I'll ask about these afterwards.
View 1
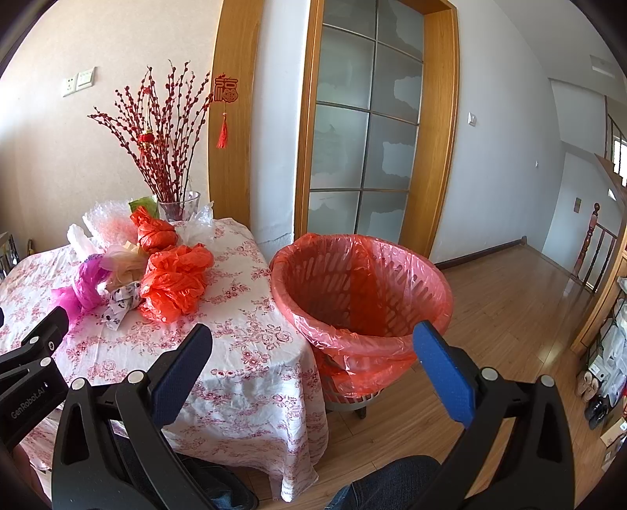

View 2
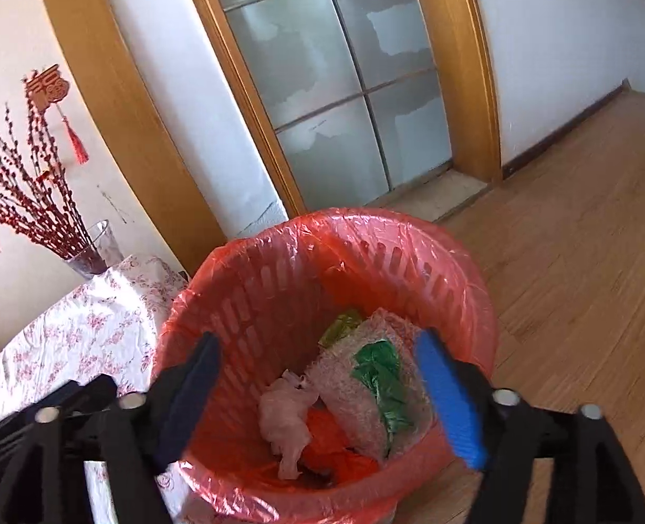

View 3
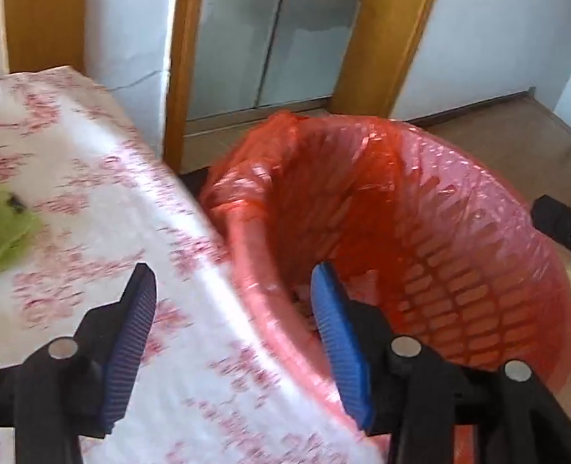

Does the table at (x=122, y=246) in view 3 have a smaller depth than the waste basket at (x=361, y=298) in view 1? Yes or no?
Yes.

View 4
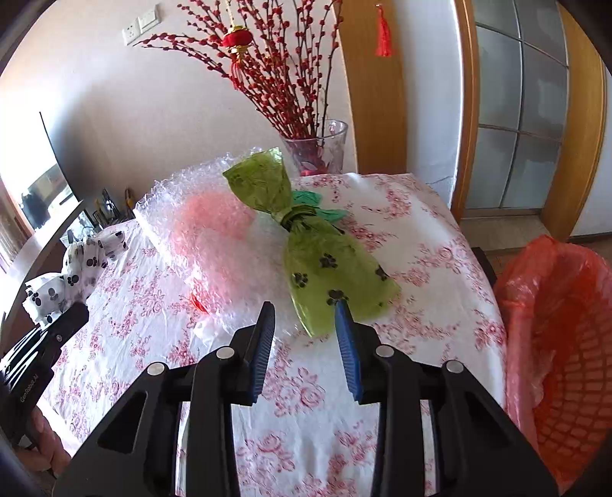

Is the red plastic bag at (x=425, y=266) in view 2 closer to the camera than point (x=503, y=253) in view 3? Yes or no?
Yes.

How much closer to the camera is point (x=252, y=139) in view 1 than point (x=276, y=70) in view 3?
60.7 centimeters.

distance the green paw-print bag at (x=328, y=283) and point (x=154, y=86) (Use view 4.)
86.3 centimeters.

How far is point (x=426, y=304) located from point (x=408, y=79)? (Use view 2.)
130.8 centimeters.

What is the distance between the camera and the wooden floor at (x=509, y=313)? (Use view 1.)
136.1 centimeters.

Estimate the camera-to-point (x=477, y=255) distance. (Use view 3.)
36.5 centimeters.

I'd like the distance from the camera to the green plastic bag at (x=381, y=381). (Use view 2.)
30.8 centimeters.

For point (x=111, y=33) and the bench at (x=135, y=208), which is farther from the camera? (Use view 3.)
Point (x=111, y=33).

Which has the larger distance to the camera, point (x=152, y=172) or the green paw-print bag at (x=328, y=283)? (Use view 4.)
Point (x=152, y=172).

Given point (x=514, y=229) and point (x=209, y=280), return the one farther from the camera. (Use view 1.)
Point (x=514, y=229).

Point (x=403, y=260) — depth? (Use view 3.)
42.9 centimeters.

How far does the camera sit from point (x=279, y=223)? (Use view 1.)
105.7 centimeters.

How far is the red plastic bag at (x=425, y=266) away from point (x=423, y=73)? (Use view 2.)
136.5 centimeters.

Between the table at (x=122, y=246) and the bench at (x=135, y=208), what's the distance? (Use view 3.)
3.2 centimeters.

